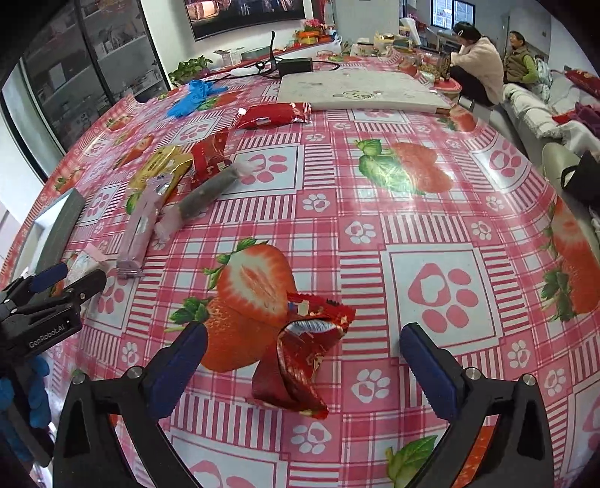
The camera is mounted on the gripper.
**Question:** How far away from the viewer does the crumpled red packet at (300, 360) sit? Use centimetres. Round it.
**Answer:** 9 centimetres.

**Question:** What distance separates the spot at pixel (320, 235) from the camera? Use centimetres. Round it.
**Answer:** 15 centimetres.

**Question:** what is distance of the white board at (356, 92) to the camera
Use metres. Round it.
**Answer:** 0.25 metres.

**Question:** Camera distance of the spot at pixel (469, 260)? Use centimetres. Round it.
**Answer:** 12 centimetres.

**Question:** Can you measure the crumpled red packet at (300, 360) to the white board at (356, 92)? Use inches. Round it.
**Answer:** 13 inches.

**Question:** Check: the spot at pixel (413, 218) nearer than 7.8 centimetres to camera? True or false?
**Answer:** False.

